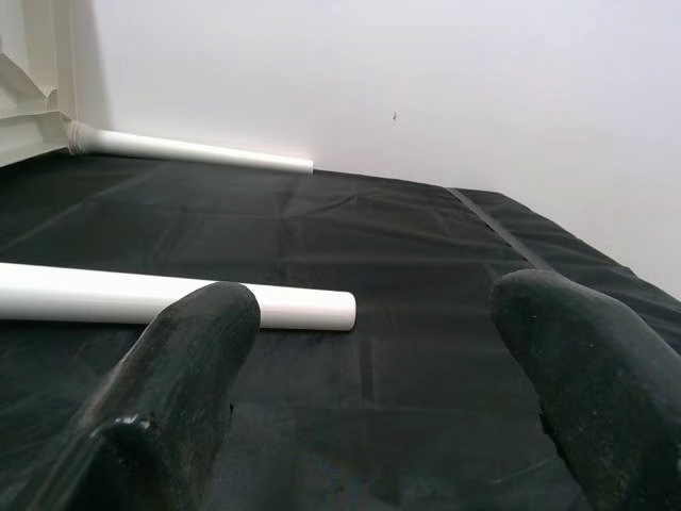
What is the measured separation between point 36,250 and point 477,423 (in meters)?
0.316

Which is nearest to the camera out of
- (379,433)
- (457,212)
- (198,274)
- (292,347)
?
(379,433)

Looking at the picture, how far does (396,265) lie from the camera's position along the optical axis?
0.378 metres

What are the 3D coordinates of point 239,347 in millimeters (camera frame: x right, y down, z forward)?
(-19, 19, 84)

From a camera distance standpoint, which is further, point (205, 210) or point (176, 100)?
point (176, 100)

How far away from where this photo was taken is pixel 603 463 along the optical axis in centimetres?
6.5

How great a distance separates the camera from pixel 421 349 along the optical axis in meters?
0.265

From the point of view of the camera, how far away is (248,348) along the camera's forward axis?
9.3 centimetres

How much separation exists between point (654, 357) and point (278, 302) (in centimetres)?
21.4

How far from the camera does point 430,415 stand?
21.3cm

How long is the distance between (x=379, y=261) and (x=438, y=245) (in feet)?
0.307

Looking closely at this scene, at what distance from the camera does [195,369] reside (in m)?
0.065

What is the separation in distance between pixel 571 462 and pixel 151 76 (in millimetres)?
763

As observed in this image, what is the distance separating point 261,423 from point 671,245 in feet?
3.021

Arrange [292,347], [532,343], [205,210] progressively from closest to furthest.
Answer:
[532,343], [292,347], [205,210]

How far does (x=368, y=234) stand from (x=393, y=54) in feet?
1.281

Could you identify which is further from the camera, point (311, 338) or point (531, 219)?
point (531, 219)

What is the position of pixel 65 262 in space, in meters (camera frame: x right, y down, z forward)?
(-0.192, 0.009, 0.300)

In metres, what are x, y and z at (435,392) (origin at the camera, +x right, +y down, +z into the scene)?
(0.052, 0.077, 0.230)

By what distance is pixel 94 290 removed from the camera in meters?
0.231

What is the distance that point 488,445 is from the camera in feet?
0.653

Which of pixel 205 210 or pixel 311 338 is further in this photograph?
pixel 205 210

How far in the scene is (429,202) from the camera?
613 mm
